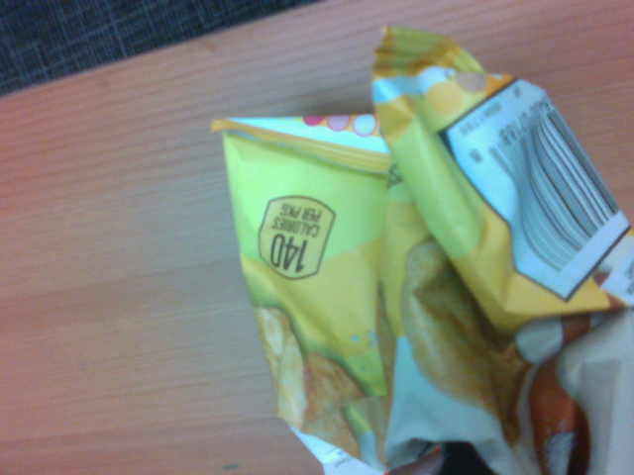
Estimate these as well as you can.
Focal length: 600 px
<question>How far is the spot at pixel 2,210 from where the picture was taken? Answer in inches. Roughly is fine.</question>
<answer>~8 inches</answer>
<question>How far is the spot at pixel 7,225 from where the picture was taken? Answer in inches. Roughly is fine.</question>
<answer>~8 inches</answer>
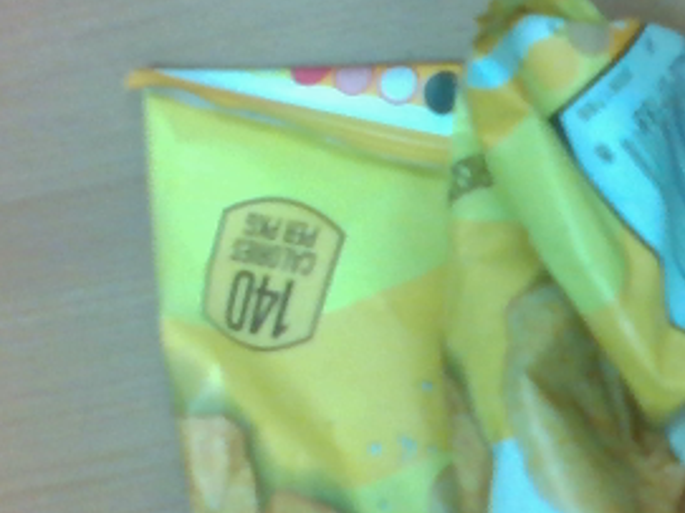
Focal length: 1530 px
<question>How far is the spot at pixel 231,64 from where the picture was taken? Answer in inches. Roughly is fine.</question>
<answer>~8 inches</answer>
<question>How far is the spot at pixel 289,509 from where the picture was taken? Answer in inches. Roughly is fine.</question>
<answer>~8 inches</answer>
